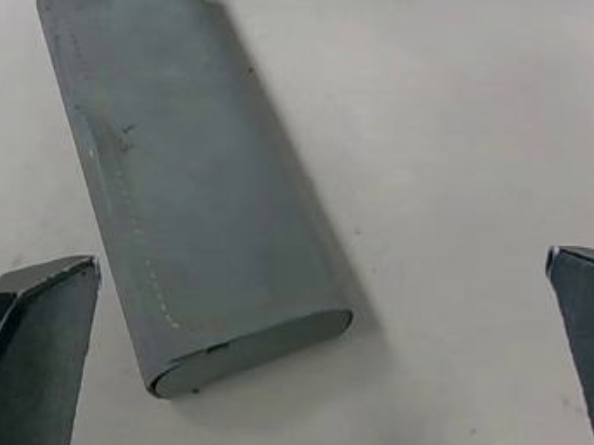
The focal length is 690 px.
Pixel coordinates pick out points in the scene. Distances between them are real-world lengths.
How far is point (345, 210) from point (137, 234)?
0.06 m

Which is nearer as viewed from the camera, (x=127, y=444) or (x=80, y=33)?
(x=127, y=444)

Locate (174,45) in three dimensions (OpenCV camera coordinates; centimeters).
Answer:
(-4.0, -5.7, 21.8)

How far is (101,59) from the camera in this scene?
0.21 meters

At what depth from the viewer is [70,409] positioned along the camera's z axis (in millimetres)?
92

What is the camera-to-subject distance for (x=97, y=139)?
19.7 cm

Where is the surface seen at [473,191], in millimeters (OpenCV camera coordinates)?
(54, -10, 216)

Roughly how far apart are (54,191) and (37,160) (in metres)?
0.01

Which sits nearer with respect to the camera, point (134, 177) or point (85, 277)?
point (85, 277)

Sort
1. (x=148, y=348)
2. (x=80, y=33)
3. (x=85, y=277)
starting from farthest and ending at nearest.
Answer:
(x=80, y=33) → (x=148, y=348) → (x=85, y=277)

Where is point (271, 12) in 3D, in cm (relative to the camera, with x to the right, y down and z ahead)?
(-1.0, -7.6, 24.9)

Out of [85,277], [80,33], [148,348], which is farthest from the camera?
[80,33]

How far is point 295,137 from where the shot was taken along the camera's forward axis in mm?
222

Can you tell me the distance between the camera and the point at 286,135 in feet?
0.73

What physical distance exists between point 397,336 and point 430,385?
1.5 centimetres

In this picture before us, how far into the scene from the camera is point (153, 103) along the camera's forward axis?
20.6 centimetres

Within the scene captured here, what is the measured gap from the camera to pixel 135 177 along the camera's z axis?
19.2 cm

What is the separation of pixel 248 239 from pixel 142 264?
0.094ft

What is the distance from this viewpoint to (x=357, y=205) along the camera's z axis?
0.21 metres

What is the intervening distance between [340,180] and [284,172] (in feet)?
0.08

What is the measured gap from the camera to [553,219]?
210 millimetres

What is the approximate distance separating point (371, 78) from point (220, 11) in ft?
0.20

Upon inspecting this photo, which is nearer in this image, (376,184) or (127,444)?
(127,444)
